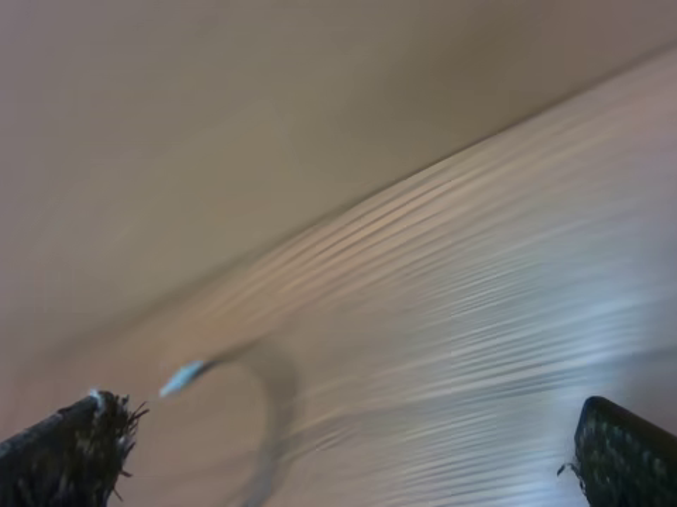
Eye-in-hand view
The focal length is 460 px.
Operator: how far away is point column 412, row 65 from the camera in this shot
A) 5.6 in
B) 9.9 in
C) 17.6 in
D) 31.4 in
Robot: B
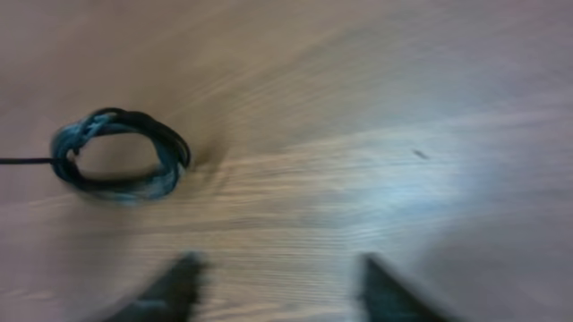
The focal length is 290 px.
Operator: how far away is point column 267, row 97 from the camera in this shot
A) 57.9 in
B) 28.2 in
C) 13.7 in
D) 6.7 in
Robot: C
